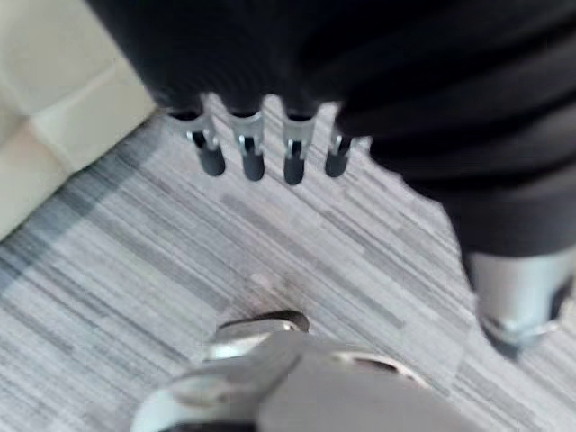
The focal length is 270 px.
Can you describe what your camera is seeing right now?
A black robotic hand with silver and dark fingertips hangs over a striped grey floor, with a pale grey and white object below it and a cream-coloured padded-looking item in the top left corner.
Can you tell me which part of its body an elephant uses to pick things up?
Its trunk
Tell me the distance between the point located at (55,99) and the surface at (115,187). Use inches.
9.3
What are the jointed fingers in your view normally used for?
Gripping and holding objects
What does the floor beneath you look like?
Grey with streaky stripes
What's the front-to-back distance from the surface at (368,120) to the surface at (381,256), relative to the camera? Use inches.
21.7
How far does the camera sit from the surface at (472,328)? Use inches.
25.1
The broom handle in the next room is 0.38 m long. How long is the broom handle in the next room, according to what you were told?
The broom handle is 0.38 m long.
